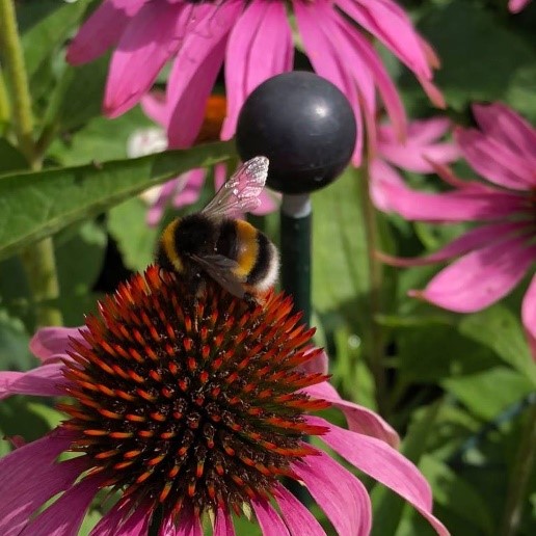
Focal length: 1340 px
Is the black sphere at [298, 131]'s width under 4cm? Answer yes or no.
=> yes
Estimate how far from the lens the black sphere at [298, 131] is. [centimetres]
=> 19.9cm
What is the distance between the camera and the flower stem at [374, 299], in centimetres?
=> 30.5cm
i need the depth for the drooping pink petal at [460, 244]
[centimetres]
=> 27.0cm
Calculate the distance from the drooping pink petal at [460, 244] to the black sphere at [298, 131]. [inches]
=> 3.2in
